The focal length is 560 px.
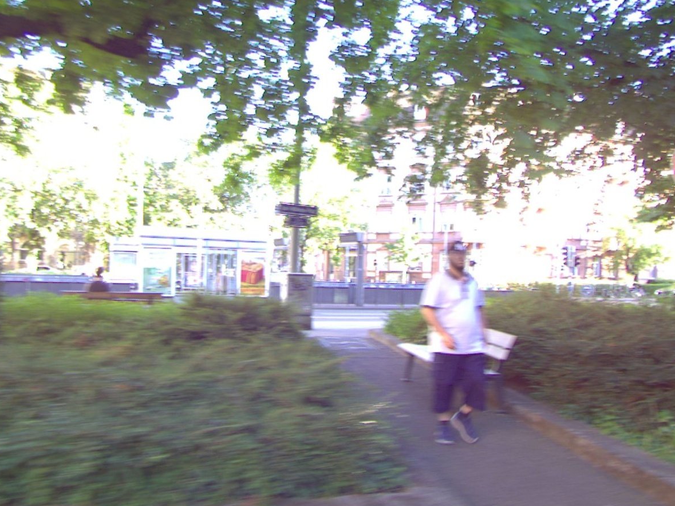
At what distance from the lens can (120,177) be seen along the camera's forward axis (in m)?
42.8

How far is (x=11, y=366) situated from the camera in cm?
392

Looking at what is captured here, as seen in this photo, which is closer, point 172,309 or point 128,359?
point 128,359

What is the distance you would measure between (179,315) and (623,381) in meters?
5.32

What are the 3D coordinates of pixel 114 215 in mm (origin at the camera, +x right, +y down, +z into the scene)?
(-16218, -2655, 39605)

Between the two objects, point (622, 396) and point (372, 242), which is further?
point (372, 242)

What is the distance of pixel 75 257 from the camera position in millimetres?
54526

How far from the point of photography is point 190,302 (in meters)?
7.51

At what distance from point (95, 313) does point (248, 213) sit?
36.2m

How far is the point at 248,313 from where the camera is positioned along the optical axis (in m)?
7.01

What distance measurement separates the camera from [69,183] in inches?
1447

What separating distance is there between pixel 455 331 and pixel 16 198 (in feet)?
118

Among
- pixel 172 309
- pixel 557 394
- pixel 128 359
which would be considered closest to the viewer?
pixel 128 359

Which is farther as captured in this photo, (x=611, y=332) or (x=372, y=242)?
(x=372, y=242)

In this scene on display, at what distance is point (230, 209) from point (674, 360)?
4105 cm

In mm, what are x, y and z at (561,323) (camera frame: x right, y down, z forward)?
(2493, 772, 6657)

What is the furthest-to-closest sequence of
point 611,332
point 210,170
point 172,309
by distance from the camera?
point 210,170
point 172,309
point 611,332

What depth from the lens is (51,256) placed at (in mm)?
53111

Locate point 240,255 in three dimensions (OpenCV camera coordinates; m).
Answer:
(-3.94, 0.08, 22.57)

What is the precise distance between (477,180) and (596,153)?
9.92 ft

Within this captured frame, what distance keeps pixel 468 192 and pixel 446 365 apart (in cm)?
1115

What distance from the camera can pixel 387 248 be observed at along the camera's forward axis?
2284 inches

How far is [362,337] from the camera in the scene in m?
11.0
